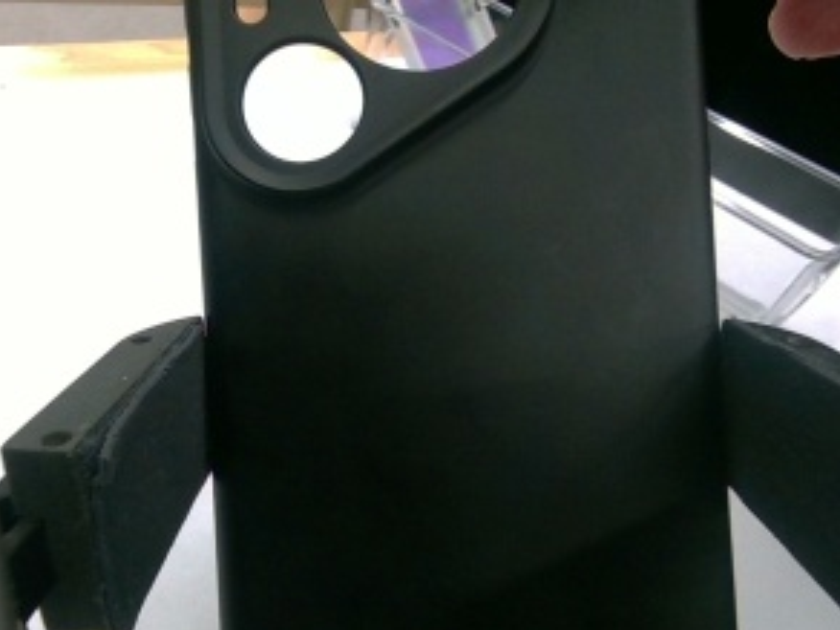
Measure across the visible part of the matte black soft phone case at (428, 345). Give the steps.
True size: about 7.3 cm
Edges: (208, 357), (713, 331)
Apparent size = sqrt((713 - 208)^2 + (357 - 331)^2) = 506 px
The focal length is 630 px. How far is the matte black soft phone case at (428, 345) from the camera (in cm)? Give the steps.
Depth = focal length * true size / apparent size = 630 * 7.3 / 506 = 9.1 cm
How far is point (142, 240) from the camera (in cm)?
25.8
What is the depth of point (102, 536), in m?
0.066
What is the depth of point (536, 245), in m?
0.089
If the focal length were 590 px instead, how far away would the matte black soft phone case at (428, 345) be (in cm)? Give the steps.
Depth = focal length * true size / apparent size = 590 * 7.3 / 506 = 8.5 cm
